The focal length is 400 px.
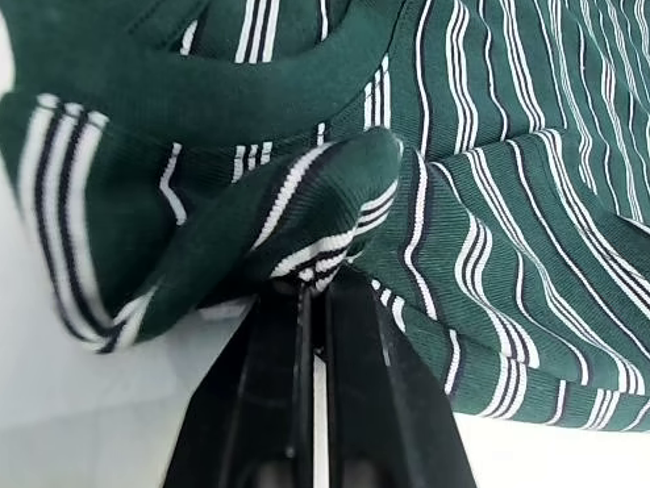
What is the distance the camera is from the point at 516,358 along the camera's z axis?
11.2cm

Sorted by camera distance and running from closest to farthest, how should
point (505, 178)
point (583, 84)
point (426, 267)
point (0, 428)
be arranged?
point (0, 428), point (426, 267), point (505, 178), point (583, 84)

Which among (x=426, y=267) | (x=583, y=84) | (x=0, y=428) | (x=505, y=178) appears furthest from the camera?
(x=583, y=84)

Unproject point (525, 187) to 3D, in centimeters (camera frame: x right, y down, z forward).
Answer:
(7.4, -2.1, 15.4)

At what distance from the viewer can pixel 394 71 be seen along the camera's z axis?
0.134m

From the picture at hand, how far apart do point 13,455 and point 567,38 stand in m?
0.284

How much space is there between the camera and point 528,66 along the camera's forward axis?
0.617 feet

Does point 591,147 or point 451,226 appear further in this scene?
point 591,147

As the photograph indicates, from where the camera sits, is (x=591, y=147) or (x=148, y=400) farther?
(x=591, y=147)

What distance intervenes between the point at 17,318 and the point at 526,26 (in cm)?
23.0

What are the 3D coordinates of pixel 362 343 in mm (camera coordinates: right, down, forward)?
(6, 16, 64)

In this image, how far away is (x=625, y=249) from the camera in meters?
0.158

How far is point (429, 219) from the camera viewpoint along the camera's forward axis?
0.380 ft

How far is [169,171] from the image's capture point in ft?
0.295

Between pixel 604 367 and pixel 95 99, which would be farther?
pixel 604 367

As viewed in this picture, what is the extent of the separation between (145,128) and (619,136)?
0.248 m

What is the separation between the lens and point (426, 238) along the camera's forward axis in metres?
0.113

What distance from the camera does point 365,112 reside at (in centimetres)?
12.4

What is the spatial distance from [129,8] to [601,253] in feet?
0.573

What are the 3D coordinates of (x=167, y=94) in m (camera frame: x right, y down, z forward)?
(-0.036, -0.034, 0.093)

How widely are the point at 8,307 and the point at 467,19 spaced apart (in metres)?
0.179

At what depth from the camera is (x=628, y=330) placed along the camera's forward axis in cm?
14.3
